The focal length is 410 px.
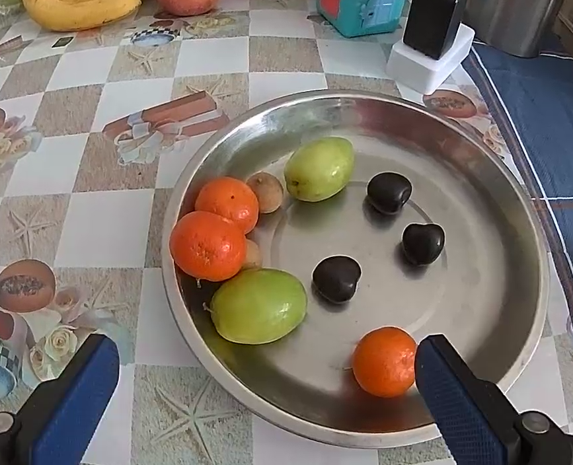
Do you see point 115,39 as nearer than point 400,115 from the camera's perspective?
No

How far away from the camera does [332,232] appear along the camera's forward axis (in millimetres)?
255

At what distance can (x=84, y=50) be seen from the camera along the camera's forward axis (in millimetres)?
348

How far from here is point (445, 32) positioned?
0.285m

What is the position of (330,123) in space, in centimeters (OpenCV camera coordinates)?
(3.2, -7.8, 28.2)

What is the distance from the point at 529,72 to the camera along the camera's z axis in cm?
36.7

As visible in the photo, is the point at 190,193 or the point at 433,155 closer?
the point at 190,193

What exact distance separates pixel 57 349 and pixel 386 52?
1.221 ft

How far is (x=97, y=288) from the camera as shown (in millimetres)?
228

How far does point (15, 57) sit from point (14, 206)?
22.4 centimetres

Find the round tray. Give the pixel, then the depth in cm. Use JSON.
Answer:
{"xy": [517, 198], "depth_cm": 23.6}

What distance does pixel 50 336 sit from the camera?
0.684ft

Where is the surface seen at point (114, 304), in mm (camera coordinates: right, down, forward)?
(-102, 43, 223)

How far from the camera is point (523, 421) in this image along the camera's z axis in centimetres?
6.9

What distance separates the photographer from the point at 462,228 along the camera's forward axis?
10.13 inches

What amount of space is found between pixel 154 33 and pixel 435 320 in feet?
1.199

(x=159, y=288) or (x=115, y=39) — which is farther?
(x=115, y=39)

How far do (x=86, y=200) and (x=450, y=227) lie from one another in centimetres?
25.2
